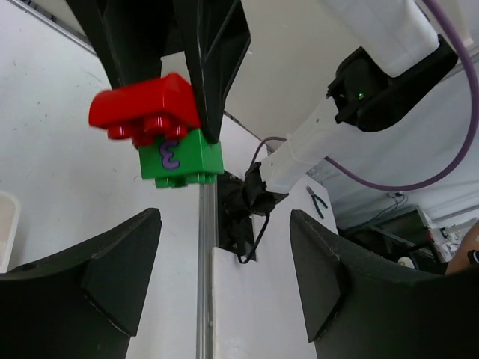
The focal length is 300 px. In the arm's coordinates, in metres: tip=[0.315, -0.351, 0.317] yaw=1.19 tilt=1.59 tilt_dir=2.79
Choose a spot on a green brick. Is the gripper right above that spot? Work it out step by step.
Green brick: at (197, 160)
Spot straight below the gripper: (34, 328)
Offset right in the image ~ -0.030 m (as if seen from straight overhead; perspective puts the point's pixel right of the landing spot)
Offset up in the image ~ 0.008 m
Image right, in the arm's axes = (cos(yaw), sin(yaw)) = (cos(1.19), sin(1.19)) = (0.372, 0.928)
Image up, in the arm's axes = (-sin(yaw), cos(yaw)) = (-0.928, 0.372)
Move = offset right * image right + offset up * image up = -0.030 * (0.372, 0.928) + 0.008 * (-0.928, 0.372) = (-0.019, -0.025) m
Goal = tip + move = (0.315, -0.351) + (-0.019, -0.025) = (0.296, -0.376) m
Distance to move = sqrt((-0.019)**2 + (-0.025)**2) = 0.031 m
Lined up (within 0.02 m)? 0.031 >= 0.02, so no
